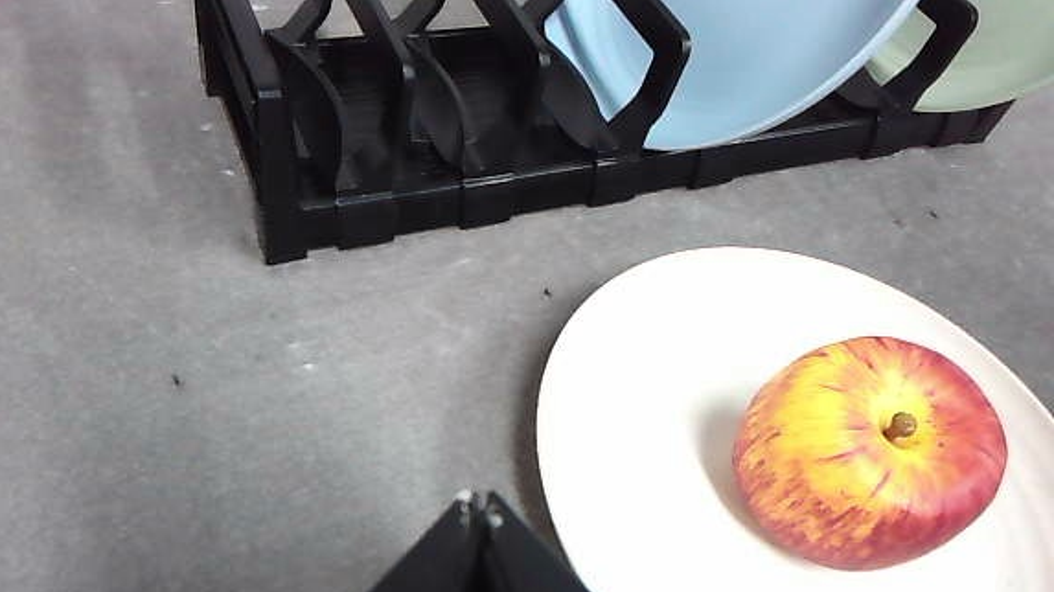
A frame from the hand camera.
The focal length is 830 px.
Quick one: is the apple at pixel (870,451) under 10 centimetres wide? yes
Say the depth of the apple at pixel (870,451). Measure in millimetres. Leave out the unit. 242
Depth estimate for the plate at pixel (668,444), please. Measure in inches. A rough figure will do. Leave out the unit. 12
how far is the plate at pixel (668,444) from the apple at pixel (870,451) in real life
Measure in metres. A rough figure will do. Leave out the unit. 0.08
